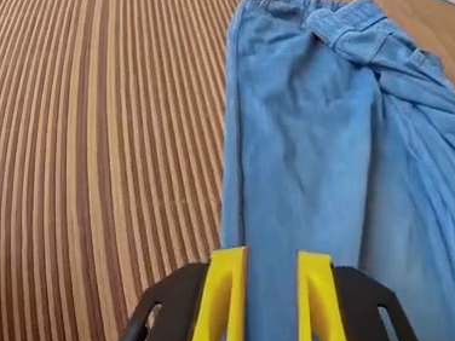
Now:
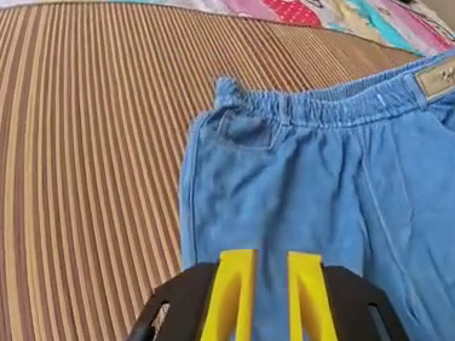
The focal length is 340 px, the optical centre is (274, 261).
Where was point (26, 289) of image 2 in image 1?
[102, 80]
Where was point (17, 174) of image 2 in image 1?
[102, 19]
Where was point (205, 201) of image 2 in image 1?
[249, 46]
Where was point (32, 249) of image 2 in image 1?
[110, 59]
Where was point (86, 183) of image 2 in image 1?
[157, 27]
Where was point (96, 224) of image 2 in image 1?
[163, 49]
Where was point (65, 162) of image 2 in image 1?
[141, 15]
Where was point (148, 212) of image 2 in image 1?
[204, 48]
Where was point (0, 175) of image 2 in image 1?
[88, 19]
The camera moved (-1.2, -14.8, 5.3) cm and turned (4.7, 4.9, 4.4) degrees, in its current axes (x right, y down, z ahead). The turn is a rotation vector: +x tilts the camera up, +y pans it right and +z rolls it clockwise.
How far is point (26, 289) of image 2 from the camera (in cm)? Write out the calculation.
In image 1: (102, 80)
Lens distortion: too large to triangulate
Depth by eye ≈ 20.2 cm
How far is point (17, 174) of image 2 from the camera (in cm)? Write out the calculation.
In image 1: (102, 19)
Lens distortion: too large to triangulate
Depth by eye ≈ 23.3 cm
